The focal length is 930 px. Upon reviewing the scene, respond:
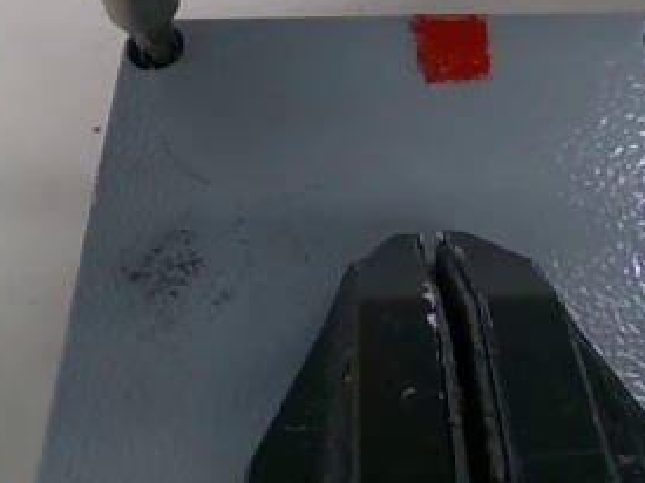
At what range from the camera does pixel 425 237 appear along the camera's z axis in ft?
0.337

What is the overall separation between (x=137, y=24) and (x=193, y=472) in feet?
0.167

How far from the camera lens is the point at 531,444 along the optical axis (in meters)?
0.065

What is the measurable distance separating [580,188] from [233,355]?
0.044 metres

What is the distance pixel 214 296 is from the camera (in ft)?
0.347

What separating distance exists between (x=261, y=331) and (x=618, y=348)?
38 mm

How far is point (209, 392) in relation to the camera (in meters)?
0.101

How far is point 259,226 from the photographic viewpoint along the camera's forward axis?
0.358ft

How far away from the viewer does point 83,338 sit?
4.14 inches

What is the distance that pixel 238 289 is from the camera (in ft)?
0.348

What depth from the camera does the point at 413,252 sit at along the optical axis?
97mm

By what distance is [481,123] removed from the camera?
110 millimetres

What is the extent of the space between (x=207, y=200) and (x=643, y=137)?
52mm

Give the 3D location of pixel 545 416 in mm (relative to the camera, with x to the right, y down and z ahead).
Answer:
(16, 13, 68)

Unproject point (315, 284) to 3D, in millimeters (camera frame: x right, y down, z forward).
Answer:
(-1, 5, 105)

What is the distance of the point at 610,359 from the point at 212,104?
0.056m

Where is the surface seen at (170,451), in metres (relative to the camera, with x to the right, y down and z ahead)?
(-0.016, 0.022, 0.099)

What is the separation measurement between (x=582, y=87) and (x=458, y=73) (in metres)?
0.016
